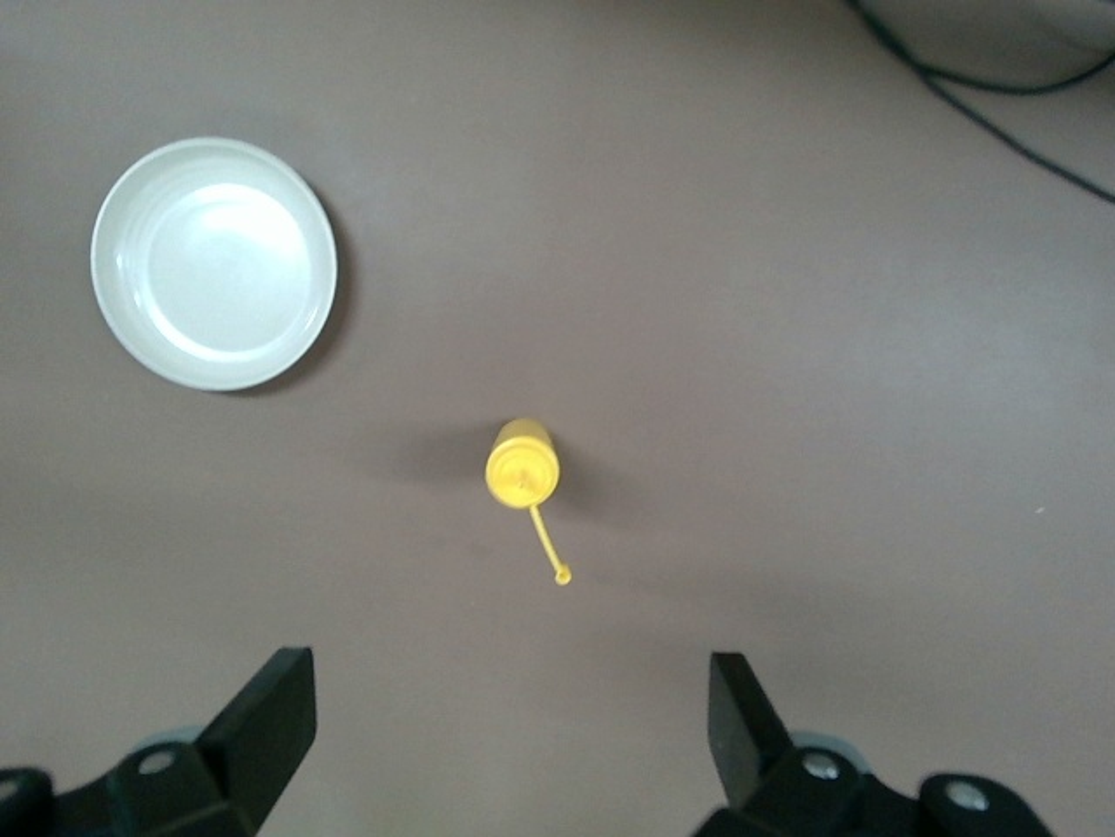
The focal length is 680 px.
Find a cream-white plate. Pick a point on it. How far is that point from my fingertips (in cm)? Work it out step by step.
Where the fingertips would meet: at (517, 667), depth ≈ 16.4 cm
Cream-white plate: at (215, 251), depth ≈ 56.1 cm
Forward = object depth − fingertip depth = 56.1 − 16.4 = 39.7 cm
Right of the fingertips ≈ -28.0 cm
Down from the fingertips ≈ -20.2 cm
Total distance = √(forward² + right² + down²) = √(39.7² + (-28.0)² + (-20.2)²) = 52.6 cm
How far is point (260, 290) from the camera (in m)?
0.566
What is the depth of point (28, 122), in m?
0.554
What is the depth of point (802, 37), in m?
0.554
